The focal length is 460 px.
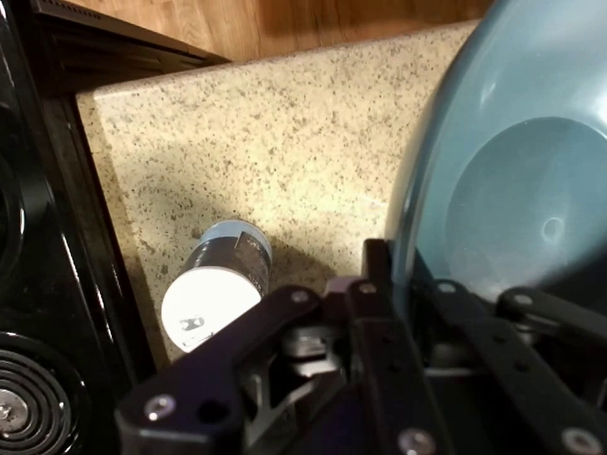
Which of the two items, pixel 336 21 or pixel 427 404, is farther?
pixel 336 21

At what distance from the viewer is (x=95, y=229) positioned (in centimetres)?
47.9

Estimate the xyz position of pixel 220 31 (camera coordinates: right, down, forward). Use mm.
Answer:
(-218, -517, 1227)

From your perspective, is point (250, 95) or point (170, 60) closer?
point (250, 95)

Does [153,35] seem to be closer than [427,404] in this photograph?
No

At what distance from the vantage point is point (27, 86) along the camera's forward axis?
416 mm

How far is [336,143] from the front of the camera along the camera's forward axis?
1.590 ft

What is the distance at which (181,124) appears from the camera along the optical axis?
1.570ft

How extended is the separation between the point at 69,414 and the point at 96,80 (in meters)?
0.372

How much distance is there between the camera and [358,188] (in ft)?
1.635

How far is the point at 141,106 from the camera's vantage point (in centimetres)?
47.3

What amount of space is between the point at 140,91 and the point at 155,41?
372 millimetres

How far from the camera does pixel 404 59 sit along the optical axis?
46.1 centimetres

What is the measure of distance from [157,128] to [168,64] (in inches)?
16.17

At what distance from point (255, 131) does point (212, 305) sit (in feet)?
0.631

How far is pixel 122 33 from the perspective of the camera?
64.1cm

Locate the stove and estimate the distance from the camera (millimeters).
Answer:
(36, 278), 468 millimeters

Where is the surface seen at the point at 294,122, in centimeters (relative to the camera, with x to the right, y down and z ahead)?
(-0.9, -10.9, 47.8)
